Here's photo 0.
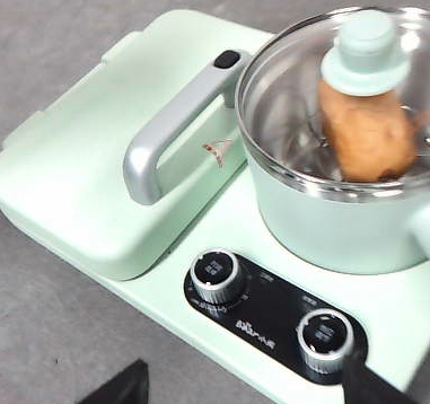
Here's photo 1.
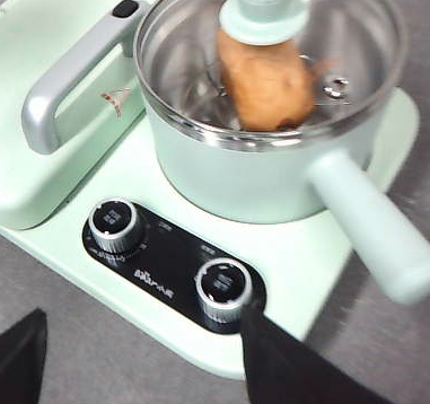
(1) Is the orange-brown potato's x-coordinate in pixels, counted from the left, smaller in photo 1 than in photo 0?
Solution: Yes.
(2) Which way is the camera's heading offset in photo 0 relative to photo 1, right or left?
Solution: Left.
